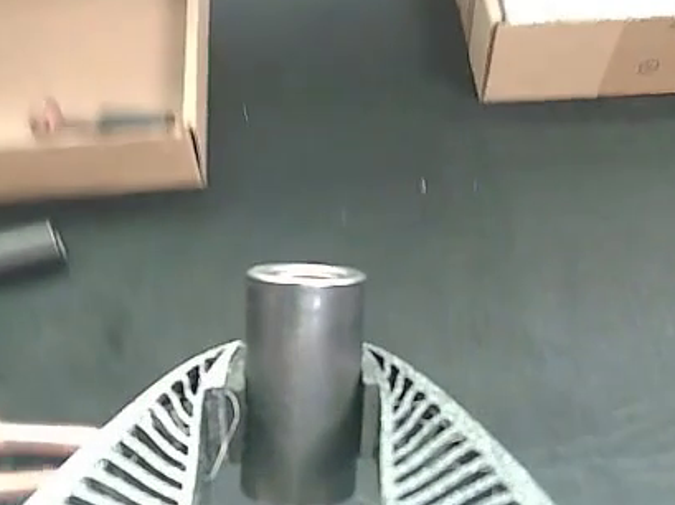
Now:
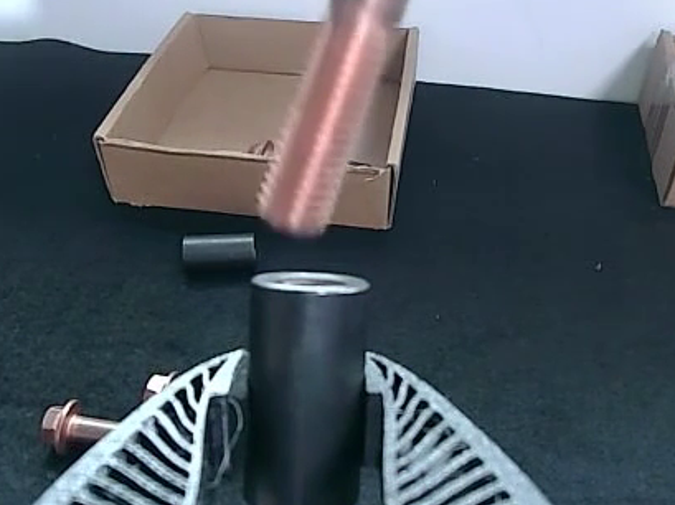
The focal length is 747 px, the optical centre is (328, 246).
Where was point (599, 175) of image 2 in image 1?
[416, 74]
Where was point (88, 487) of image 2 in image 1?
on the gripper
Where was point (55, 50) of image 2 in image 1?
out of view
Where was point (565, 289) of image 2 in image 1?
[391, 218]
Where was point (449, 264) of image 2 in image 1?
[274, 211]
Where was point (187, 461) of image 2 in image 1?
on the gripper
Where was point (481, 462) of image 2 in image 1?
on the gripper
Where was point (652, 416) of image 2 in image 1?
[483, 346]
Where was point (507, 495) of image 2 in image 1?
on the gripper
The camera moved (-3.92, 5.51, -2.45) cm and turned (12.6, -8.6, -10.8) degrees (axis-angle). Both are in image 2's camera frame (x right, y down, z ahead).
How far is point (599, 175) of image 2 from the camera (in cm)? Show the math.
Same point in image 1: (416, 74)
Lens distortion: small
With the camera's turn undone = (416, 74) rotated by (-12.6, 8.6, 10.8) degrees = (545, 268)
Shift in y = 268 - 175 = 93 px
Pixels from centre = 268 - 246 = 22 px
Depth = (focal length * move down - pixels from centre * move ahead) / shift = (747 * 5.51 - 22 * (-2.45)) / 93 = (4115.97 - (-53.9)) / 93 = 4169.87 / 93 = 44.8 cm
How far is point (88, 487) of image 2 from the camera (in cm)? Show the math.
Same point in image 1: it moves with the camera, so can't triangulate
Depth ≈ 9.6 cm
